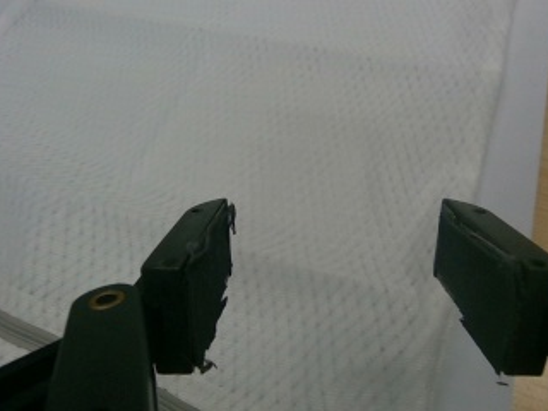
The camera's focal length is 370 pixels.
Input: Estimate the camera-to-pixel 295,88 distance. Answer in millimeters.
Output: 246
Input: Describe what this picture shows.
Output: A white, mesh-textured fabric item with a zipper-like strip lies on a surface, seen between the two dark, worn fingers of a gripper.
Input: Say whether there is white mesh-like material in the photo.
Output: Yes, there is.
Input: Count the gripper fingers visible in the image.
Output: Two.
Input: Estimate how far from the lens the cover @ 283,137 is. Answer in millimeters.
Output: 227
